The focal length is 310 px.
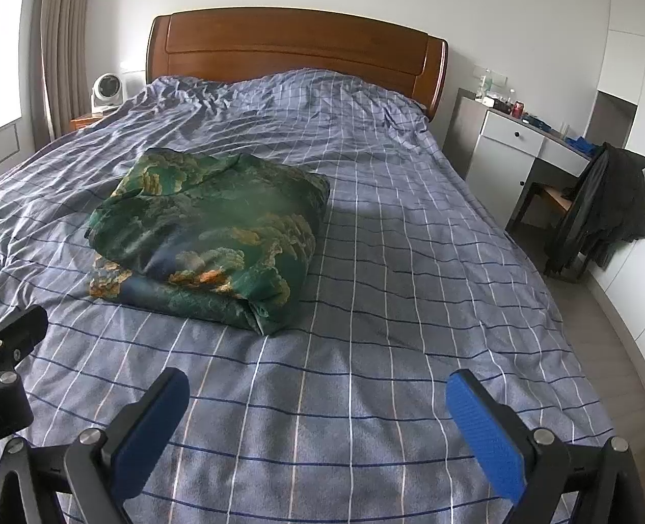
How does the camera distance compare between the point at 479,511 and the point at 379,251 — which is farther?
the point at 379,251

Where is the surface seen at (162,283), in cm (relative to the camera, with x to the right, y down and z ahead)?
(-18.5, 2.4, 33.1)

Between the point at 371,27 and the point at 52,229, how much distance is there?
1.812 m

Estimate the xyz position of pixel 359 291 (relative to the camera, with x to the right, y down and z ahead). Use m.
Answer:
(0.052, 0.040, 0.437)

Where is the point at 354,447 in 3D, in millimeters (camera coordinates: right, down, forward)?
(30, 167, 248)

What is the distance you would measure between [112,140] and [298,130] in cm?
68.0

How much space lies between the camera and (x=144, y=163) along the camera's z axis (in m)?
0.392

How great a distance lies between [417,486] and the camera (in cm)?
22.0

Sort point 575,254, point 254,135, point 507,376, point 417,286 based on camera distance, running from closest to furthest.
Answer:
point 507,376
point 417,286
point 254,135
point 575,254

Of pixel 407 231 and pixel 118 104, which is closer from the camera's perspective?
pixel 407 231

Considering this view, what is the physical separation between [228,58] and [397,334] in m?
1.856

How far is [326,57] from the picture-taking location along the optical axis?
1535 millimetres

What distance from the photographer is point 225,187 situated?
1.285 feet

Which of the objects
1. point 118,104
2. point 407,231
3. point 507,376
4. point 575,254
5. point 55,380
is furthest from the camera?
point 118,104

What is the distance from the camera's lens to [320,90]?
4.423ft

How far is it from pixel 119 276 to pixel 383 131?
47.63 inches

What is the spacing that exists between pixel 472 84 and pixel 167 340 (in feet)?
7.043

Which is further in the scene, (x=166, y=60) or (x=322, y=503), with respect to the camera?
(x=166, y=60)

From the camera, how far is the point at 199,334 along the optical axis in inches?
12.99

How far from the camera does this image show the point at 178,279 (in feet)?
1.008

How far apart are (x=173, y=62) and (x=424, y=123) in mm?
1546

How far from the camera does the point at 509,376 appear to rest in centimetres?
32.5

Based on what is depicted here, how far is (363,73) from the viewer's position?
157.7 cm
